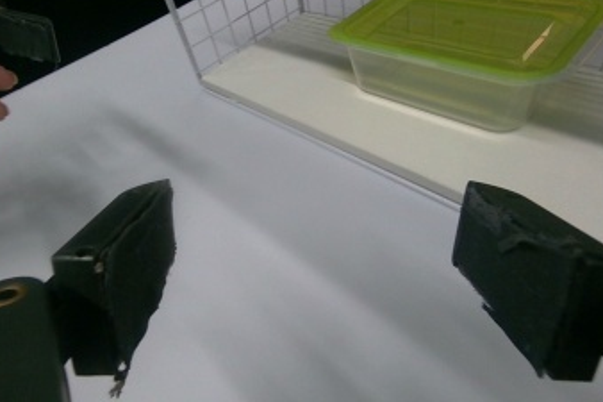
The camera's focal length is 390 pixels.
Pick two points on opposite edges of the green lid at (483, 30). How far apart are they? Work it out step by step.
Real span: about 14.9 cm
Edge pixels: (346, 19), (586, 39)
Span in the image = sqrt((586 - 346)^2 + (39 - 19)^2) = 241 px
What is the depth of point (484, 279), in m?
0.082
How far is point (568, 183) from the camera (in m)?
0.213
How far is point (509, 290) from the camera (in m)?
0.077
